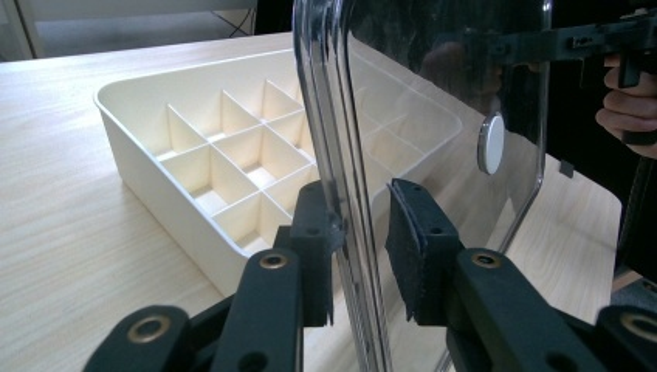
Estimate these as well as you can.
Give the depth of the point at (56, 30) relative to the camera. A rough figure will do. 149 centimetres
Give the depth of the point at (67, 144) relative to the camera. A rough figure will do. 29 centimetres
Give the depth of the point at (31, 177) relative to the camera. A rough figure will do. 26 centimetres
Give the depth of the point at (175, 265) relative to the camera. A rough figure will do. 24 centimetres
Give the depth of the point at (251, 14) relative to the camera. A rough figure will do. 205 centimetres
Give the depth of the point at (209, 186) relative to the camera. A rough figure will do. 30 centimetres
